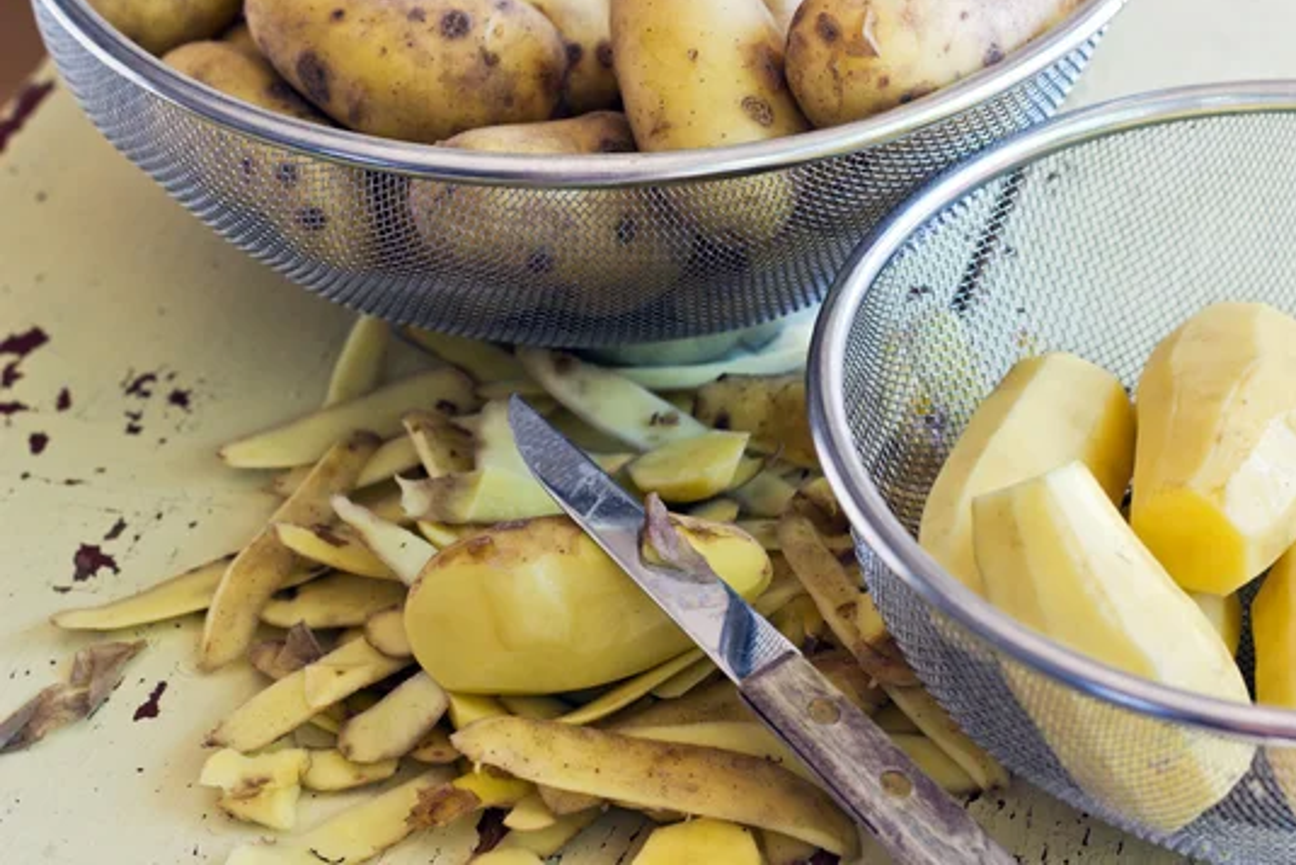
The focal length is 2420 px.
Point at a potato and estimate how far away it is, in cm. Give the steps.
Location: (551, 609)
Edges: (410, 628), (769, 575)
Apparent size = √((769 - 410)² + (628 - 575)²) = 363 px
Actual size ≈ 9.5 cm
Depth = focal length × actual size / apparent size = 2420 × 9.5 / 363 = 63.3 cm
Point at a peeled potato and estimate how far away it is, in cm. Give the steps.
Location: (1110, 626)
Edges: (1023, 485), (1197, 815)
Apparent size = √((1197 - 1023)² + (815 - 485)²) = 373 px
Actual size ≈ 8.8 cm
Depth = focal length × actual size / apparent size = 2420 × 8.8 / 373 = 57.1 cm
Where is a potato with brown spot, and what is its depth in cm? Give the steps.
Location: (405, 44)
Edges: (248, 8), (560, 81)
Apparent size = √((560 - 248)² + (81 - 8)²) = 320 px
Actual size ≈ 9.4 cm
Depth = focal length × actual size / apparent size = 2420 × 9.4 / 320 = 71.1 cm
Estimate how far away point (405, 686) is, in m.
0.648
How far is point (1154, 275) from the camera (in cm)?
74.2
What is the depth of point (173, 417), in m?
0.762
